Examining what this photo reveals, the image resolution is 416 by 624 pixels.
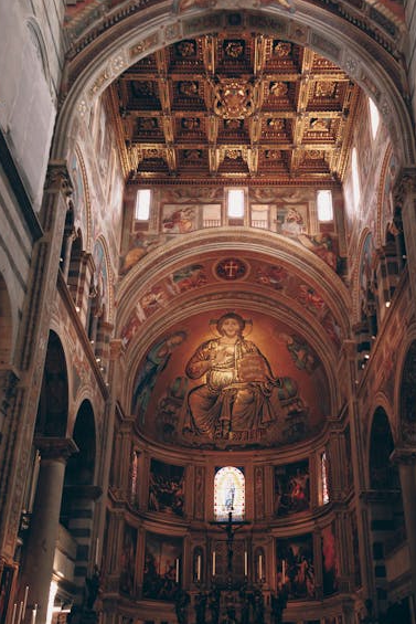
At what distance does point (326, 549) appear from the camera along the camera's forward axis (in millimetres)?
26284

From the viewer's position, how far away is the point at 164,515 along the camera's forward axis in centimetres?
2845

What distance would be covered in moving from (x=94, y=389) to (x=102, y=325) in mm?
3029

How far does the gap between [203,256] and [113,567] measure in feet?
37.9

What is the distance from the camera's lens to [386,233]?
19.9 m

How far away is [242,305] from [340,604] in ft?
40.4

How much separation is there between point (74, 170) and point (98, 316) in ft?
18.3

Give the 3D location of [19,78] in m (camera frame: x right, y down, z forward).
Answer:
(-3.78, -4.67, 14.59)

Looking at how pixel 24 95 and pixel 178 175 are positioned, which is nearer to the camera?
pixel 24 95

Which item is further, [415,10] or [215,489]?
[215,489]

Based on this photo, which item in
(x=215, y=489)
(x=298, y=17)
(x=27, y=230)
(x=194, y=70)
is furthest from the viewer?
(x=215, y=489)

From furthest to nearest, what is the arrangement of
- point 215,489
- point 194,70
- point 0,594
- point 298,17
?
point 215,489
point 194,70
point 298,17
point 0,594

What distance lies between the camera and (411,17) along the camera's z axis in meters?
17.7

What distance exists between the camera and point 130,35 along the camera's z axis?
19218mm

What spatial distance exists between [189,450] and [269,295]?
24.3 ft

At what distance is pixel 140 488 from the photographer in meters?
28.1

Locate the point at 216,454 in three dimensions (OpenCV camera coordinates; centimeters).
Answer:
(38, 609, 3035)

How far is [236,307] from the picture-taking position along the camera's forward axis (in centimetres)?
3017

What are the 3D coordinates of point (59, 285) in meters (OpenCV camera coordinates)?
(-3.44, -0.61, 16.63)

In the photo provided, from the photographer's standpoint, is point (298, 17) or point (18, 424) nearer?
point (18, 424)

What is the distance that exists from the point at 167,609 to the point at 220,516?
15.3ft

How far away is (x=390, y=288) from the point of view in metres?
19.4

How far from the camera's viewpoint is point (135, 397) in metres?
28.1
